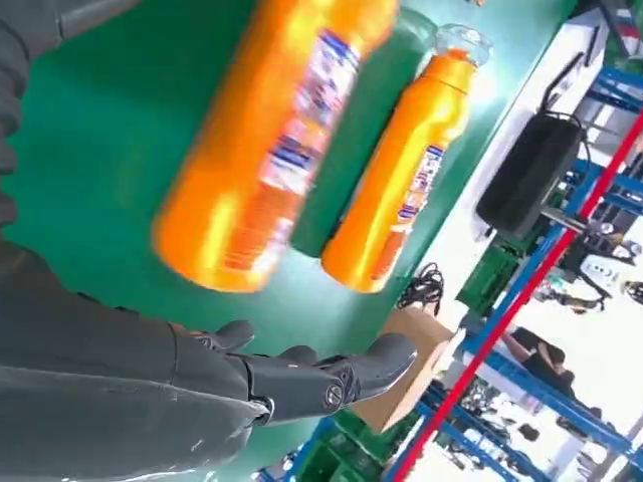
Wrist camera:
Relative to the surface at (141, 85), how far back does the surface at (259, 451) sit? 44.9 cm.
The surface at (514, 208) — depth? 98.2 cm.
Farther one, the surface at (350, 165) or the surface at (384, 451)? The surface at (384, 451).
